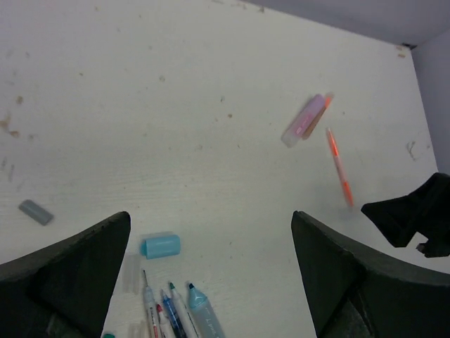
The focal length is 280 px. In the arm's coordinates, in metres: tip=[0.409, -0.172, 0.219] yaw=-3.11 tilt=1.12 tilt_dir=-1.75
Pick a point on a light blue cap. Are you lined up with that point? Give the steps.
Light blue cap: pixel (164, 246)
Where the gripper would land if lowered vertically: (152, 227)
Gap right in the picture ~ 0.013 m
Gap up in the picture ~ -0.021 m
Picture right, in the arm's axes = (cos(yaw), sin(yaw)) = (cos(-3.11), sin(-3.11)) = (-1.000, -0.032)
Picture up, in the arm's axes = (-sin(yaw), cos(yaw)) = (0.032, -1.000)
Move = gap right * picture right + gap up * picture up = 0.013 * (-1.000, -0.032) + (-0.021) * (0.032, -1.000) = (-0.014, 0.021) m
Target = tip + move = (0.409, -0.172) + (-0.014, 0.021) = (0.395, -0.151) m
Distance to move = sqrt((-0.014)**2 + 0.021**2) = 0.025 m
Lined up (within 0.02 m)? 0.025 >= 0.02, so no
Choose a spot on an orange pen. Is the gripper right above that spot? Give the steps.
Orange pen: pixel (346, 186)
Where the gripper would land if lowered vertically: (152, 227)
Gap right in the picture ~ 0.331 m
Gap up in the picture ~ 0.074 m
Picture right, in the arm's axes = (cos(yaw), sin(yaw)) = (cos(-3.11), sin(-3.11)) = (-1.000, -0.032)
Picture up, in the arm's axes = (-sin(yaw), cos(yaw)) = (0.032, -1.000)
Move = gap right * picture right + gap up * picture up = 0.331 * (-1.000, -0.032) + 0.074 * (0.032, -1.000) = (-0.329, -0.085) m
Target = tip + move = (0.409, -0.172) + (-0.329, -0.085) = (0.080, -0.257) m
Distance to move = sqrt((-0.329)**2 + (-0.085)**2) = 0.340 m
Lined up (within 0.02 m)? 0.340 >= 0.02, so no
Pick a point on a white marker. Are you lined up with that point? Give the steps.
White marker: pixel (181, 310)
Where the gripper would land if lowered vertically: (152, 227)
Gap right in the picture ~ 0.039 m
Gap up in the picture ~ -0.094 m
Picture right, in the arm's axes = (cos(yaw), sin(yaw)) = (cos(-3.11), sin(-3.11)) = (-1.000, -0.032)
Picture up, in the arm's axes = (-sin(yaw), cos(yaw)) = (0.032, -1.000)
Move = gap right * picture right + gap up * picture up = 0.039 * (-1.000, -0.032) + (-0.094) * (0.032, -1.000) = (-0.042, 0.093) m
Target = tip + move = (0.409, -0.172) + (-0.042, 0.093) = (0.367, -0.079) m
Distance to move = sqrt((-0.042)**2 + 0.093**2) = 0.102 m
Lined up (within 0.02 m)? 0.102 >= 0.02, so no
